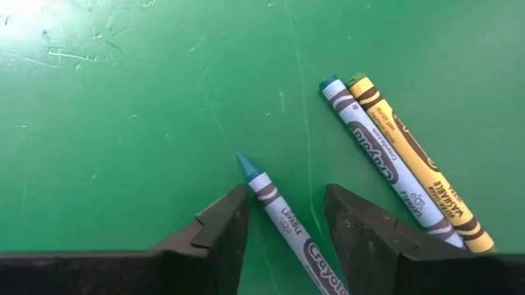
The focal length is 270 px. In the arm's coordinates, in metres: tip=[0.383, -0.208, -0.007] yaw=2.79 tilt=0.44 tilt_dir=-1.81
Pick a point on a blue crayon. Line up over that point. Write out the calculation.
Blue crayon: pixel (286, 225)
Spot straight below the gripper: (289, 196)
Gap right in the picture ≈ -0.002 m
Gap up in the picture ≈ -0.010 m
Picture right, in the arm's axes = (cos(yaw), sin(yaw)) = (cos(2.79), sin(2.79)) = (-0.939, 0.344)
Picture up, in the arm's axes = (-sin(yaw), cos(yaw)) = (-0.344, -0.939)
Move = gap right × picture right + gap up × picture up = -0.002 × (-0.939, 0.344) + (-0.010) × (-0.344, -0.939) = (0.005, 0.009) m
Target = tip + move = (0.383, -0.208) + (0.005, 0.009) = (0.388, -0.199) m
Distance to move = √(0.005² + 0.009²) = 0.010 m
Lined up before the move (within 0.02 m)? 0.010 < 0.02, so yes
